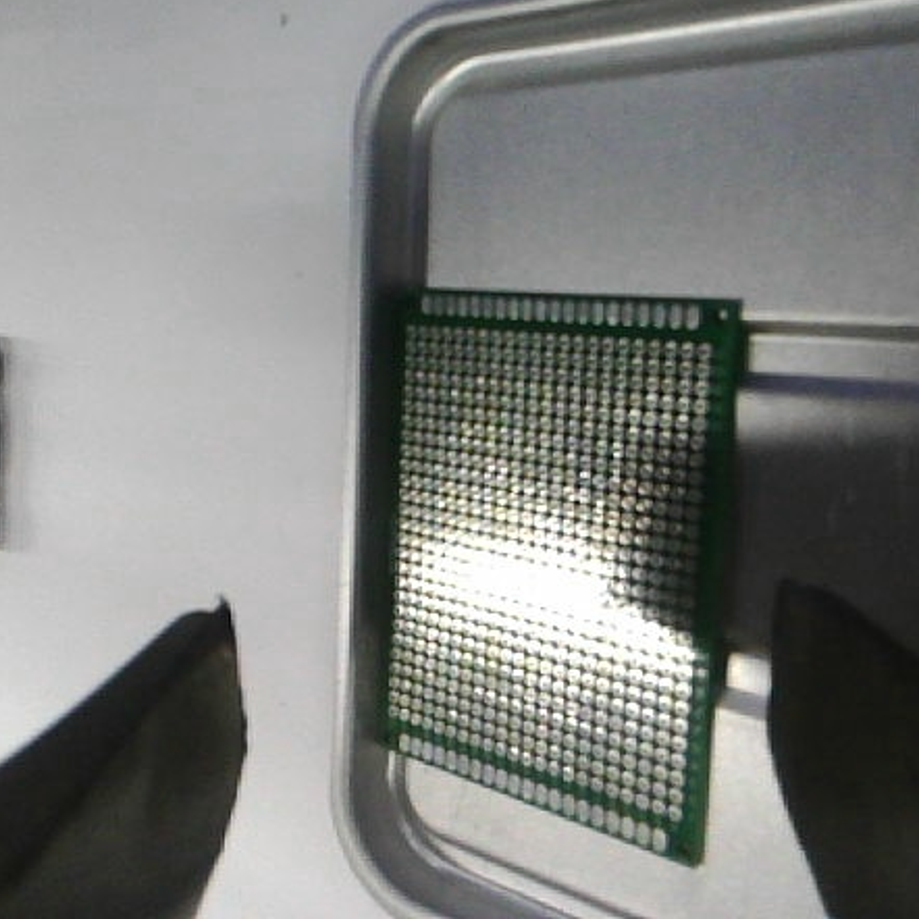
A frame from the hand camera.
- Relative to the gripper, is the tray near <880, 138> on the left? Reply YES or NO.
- NO
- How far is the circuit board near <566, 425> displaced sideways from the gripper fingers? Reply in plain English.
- The lateral move that lines the hand up with the circuit board near <566, 425> is 0.9 cm to the right.
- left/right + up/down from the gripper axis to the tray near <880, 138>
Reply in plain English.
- In the end effector's frame, pointing the fingers straight at the tray near <880, 138> calls for a shift of 4.6 cm to the right and 5.6 cm up.
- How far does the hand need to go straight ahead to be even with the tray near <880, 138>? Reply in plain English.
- Depth-wise, along the approach, the tray near <880, 138> lies in front of the fingers by 3.4 cm.
